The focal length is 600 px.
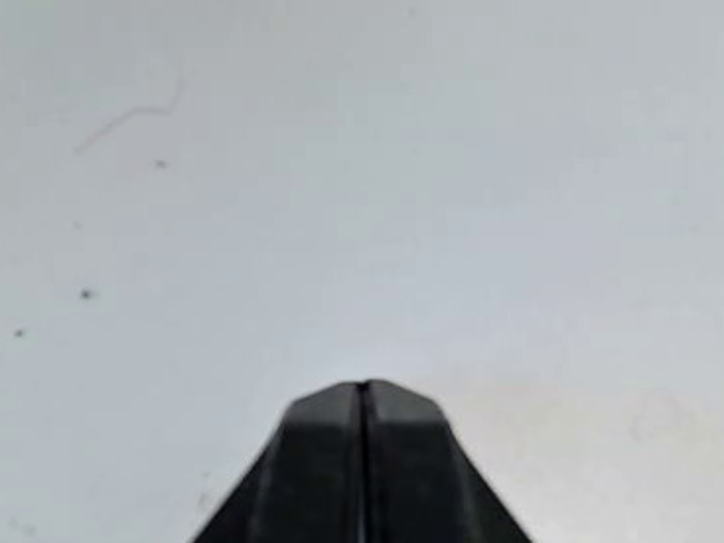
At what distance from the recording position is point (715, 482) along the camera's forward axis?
9.4 centimetres

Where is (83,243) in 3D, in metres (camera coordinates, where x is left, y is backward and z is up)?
(0.060, -0.131, 0.006)

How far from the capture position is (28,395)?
11.1 cm

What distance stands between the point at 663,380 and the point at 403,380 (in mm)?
45

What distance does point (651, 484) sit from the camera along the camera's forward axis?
94mm

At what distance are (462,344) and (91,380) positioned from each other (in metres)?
0.071

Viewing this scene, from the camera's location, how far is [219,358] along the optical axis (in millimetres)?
112

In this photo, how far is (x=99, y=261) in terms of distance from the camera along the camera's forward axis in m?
0.128

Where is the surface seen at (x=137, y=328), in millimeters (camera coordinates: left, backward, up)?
(45, -118, -11)

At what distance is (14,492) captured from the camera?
0.100 metres

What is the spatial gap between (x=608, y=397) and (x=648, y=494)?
0.056ft

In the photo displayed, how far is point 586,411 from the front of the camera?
0.333ft

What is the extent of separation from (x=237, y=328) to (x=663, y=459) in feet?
0.259

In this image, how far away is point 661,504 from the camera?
0.093 m

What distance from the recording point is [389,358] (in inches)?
4.26

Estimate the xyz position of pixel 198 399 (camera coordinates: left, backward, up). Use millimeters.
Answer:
(30, -107, -24)

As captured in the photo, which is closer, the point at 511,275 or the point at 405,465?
the point at 405,465
